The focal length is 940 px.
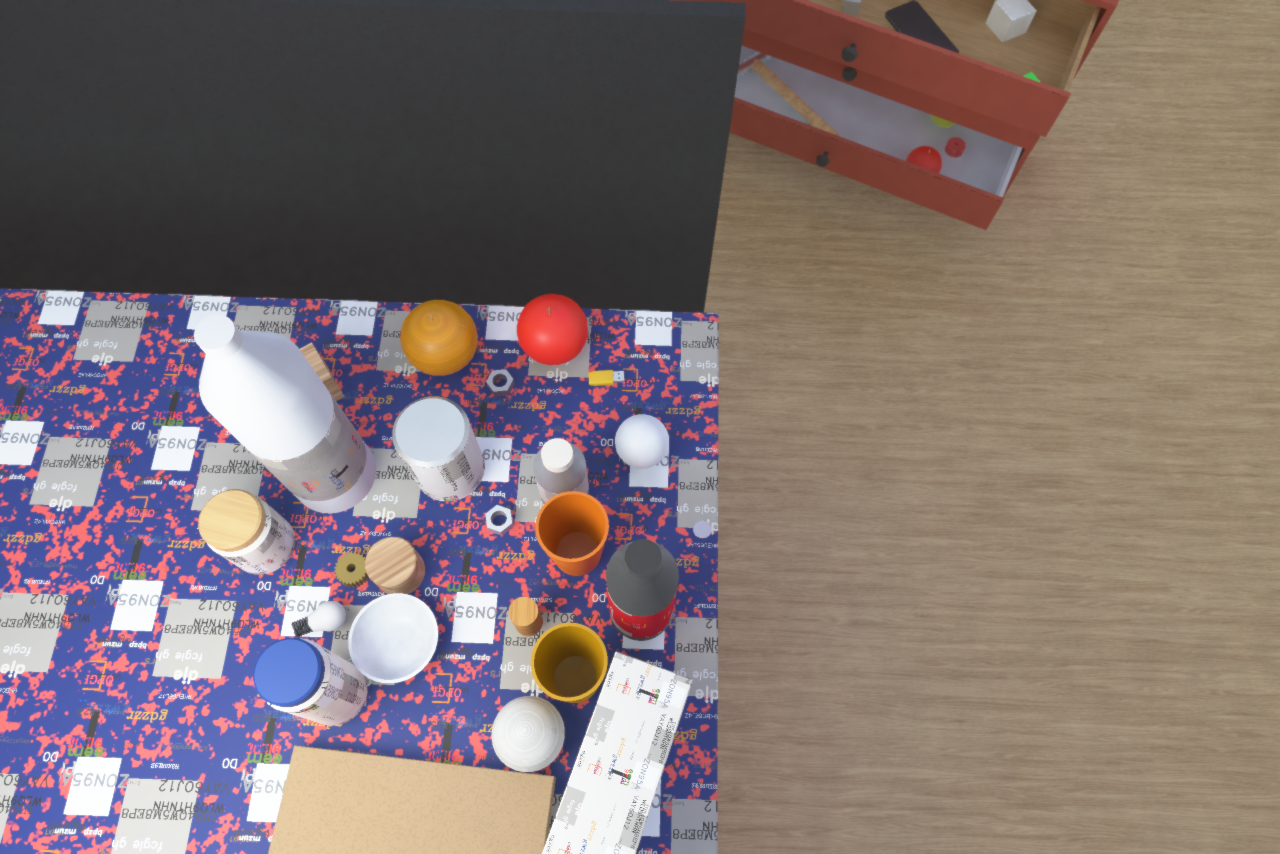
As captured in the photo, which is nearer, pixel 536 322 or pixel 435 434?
pixel 435 434

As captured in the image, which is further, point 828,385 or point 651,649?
point 828,385

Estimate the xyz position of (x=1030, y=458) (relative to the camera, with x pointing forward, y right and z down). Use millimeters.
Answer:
(1867, 778, 63)

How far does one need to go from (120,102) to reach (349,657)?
28.85 inches

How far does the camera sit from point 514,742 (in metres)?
0.830

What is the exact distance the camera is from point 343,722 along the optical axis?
2.909 ft

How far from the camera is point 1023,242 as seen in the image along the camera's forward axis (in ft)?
6.781

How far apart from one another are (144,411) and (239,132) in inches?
15.06

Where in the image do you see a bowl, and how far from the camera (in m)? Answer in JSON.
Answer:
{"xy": [393, 638], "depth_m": 0.924}

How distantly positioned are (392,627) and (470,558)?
10.1 cm

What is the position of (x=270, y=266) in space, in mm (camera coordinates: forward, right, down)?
(1454, -573, -249)

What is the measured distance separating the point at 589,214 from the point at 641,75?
0.275 meters

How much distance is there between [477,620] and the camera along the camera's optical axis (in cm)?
93.5

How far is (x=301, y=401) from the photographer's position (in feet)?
2.565

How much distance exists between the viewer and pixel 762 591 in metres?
1.758

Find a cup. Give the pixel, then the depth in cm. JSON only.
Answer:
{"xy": [572, 531], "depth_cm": 96.5}

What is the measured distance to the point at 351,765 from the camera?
857 millimetres

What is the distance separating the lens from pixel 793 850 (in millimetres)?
1586

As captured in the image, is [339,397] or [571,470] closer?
[571,470]
